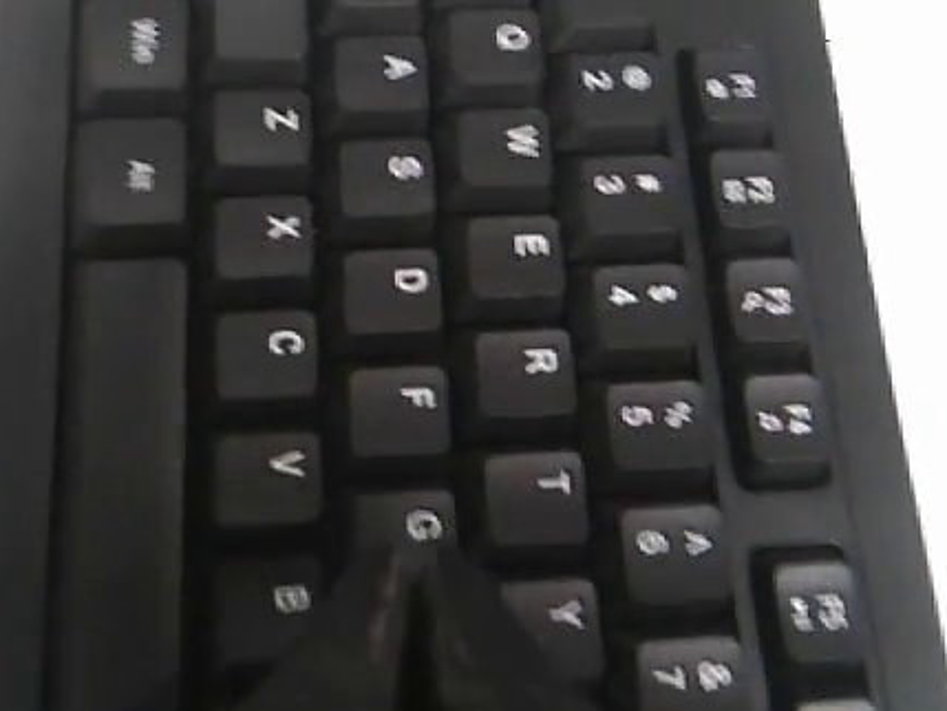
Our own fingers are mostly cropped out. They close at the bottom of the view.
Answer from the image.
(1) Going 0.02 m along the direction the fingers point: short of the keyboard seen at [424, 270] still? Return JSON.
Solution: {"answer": true}
